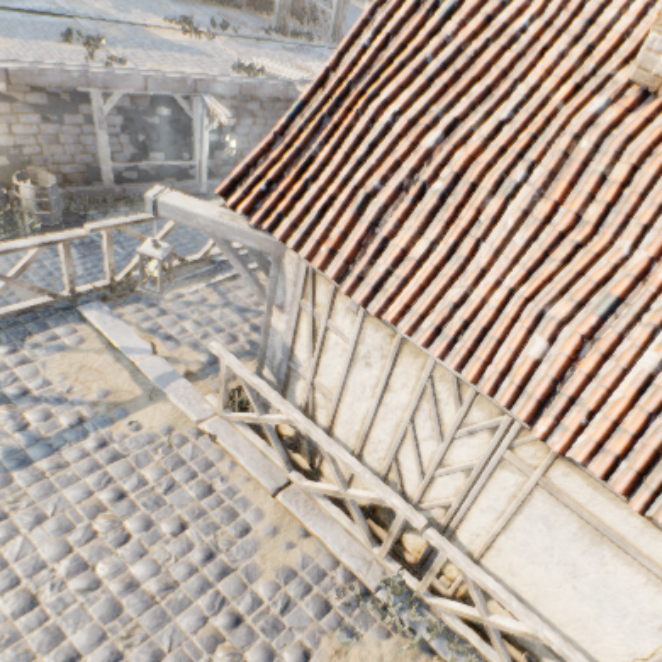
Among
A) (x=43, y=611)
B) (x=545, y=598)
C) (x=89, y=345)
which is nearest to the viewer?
(x=545, y=598)

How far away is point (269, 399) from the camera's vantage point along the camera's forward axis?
6.53 meters

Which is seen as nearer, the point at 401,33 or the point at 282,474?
the point at 401,33

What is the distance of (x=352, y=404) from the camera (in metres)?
6.05

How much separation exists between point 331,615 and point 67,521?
301 centimetres

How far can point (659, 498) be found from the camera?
150 inches

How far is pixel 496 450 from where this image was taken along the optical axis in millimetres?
4807

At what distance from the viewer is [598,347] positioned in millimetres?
4301

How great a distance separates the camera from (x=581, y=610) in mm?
4703

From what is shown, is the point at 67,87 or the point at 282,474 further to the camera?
the point at 67,87

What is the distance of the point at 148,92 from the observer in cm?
1694

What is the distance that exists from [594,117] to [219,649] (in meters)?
6.24

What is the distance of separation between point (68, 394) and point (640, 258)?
686 centimetres

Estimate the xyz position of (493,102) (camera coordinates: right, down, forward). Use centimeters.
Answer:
(160, -218, 534)

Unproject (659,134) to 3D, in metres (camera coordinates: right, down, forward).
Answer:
(2.93, -1.73, 4.65)

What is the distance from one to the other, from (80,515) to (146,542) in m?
0.78

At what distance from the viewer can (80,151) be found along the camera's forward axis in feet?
54.9

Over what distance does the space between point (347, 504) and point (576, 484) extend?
2.80 metres

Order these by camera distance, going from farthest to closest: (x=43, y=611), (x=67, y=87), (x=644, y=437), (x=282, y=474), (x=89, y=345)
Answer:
(x=67, y=87), (x=89, y=345), (x=282, y=474), (x=43, y=611), (x=644, y=437)

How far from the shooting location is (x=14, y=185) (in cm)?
1543

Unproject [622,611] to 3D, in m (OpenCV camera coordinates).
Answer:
(2.65, 2.57, 4.38)

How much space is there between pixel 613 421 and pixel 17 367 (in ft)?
23.7

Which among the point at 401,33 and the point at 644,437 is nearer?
the point at 644,437
